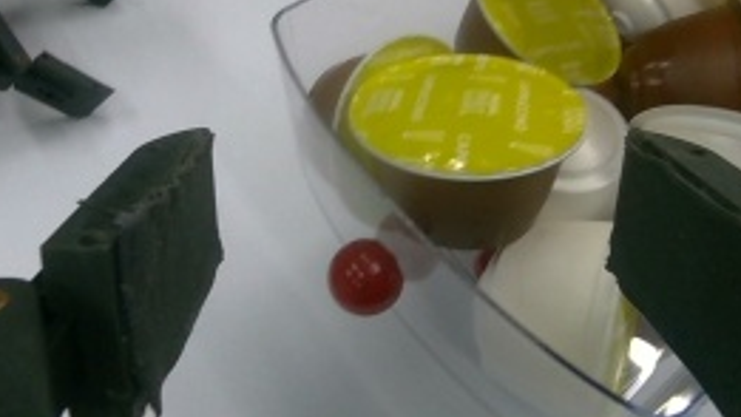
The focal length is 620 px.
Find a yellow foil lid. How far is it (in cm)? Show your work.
Pixel: (455, 114)
Endpoints: (347, 116), (586, 116)
Apparent size = 586 - 347 = 239 px
Real size: about 5.2 cm
Depth = focal length * real size / apparent size = 620 * 5.2 / 239 = 13.5 cm
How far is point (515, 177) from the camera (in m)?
0.12
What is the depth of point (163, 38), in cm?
36.3
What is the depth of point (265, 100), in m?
0.34
